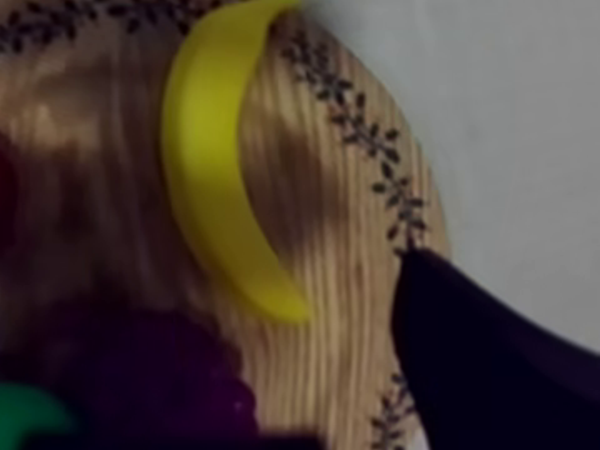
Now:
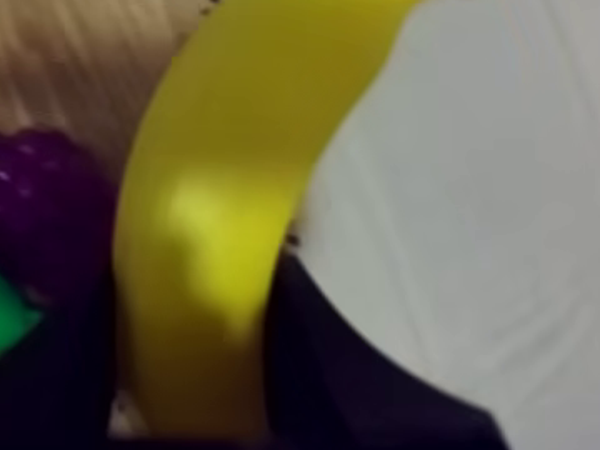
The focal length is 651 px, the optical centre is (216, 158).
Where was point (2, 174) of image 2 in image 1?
[125, 362]
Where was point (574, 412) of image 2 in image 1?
out of view
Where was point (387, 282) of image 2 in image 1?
out of view
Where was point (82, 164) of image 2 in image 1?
[220, 365]
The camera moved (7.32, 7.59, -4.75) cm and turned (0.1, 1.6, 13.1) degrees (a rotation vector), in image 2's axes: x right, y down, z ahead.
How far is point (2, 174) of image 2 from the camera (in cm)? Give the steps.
Match in image 1: (125, 362)
Lens distortion: too large to triangulate
Estimated depth ≈ 27.8 cm
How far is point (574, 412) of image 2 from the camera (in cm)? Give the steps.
Match in image 1: out of view, so can't triangulate
Estimated depth ≈ 39.4 cm
